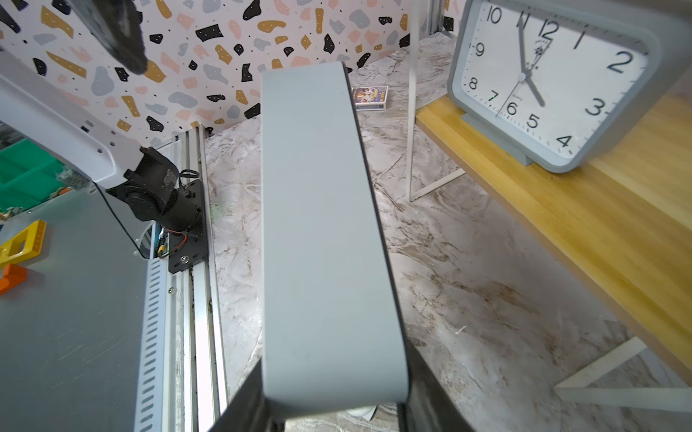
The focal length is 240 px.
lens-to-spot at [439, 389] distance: 0.068 m
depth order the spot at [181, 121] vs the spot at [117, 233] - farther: the spot at [181, 121]
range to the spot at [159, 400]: 0.329 m
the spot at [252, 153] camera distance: 0.568 m
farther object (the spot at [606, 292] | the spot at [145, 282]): the spot at [145, 282]
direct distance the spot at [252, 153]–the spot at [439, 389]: 0.581 m
